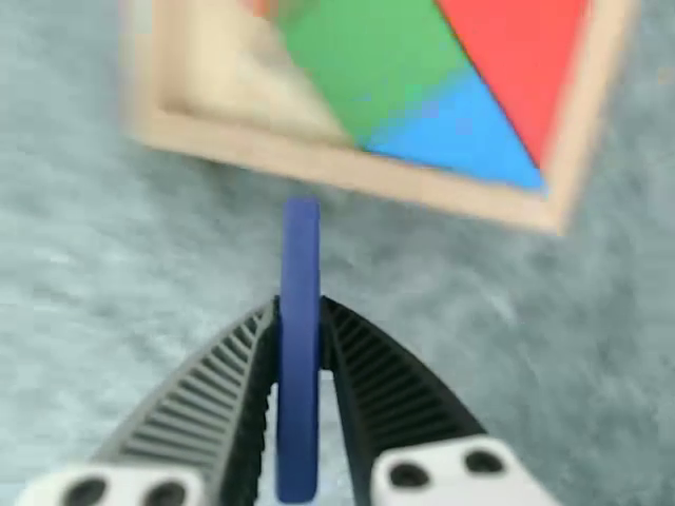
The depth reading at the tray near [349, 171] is 13.6 cm.
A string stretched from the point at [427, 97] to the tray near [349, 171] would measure 2.9 cm.
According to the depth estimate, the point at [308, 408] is 11.0 cm from the camera.
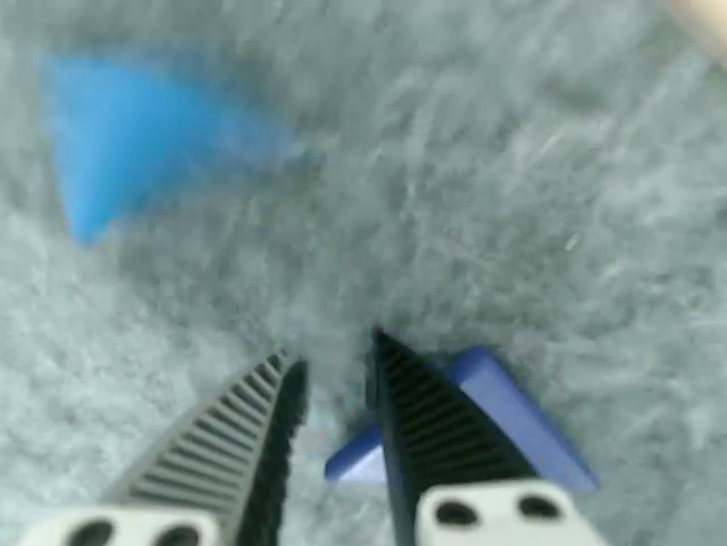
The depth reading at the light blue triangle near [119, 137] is 10.0 cm.
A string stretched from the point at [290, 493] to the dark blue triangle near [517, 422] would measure 6.3 cm.
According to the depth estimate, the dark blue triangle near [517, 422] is 12.0 cm from the camera.
